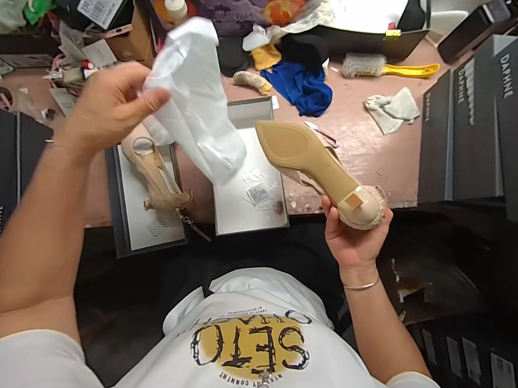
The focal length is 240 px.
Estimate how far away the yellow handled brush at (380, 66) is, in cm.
61.8
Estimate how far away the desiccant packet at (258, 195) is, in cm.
59.3
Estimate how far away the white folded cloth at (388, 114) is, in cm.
61.2
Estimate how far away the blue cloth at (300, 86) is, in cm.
61.5
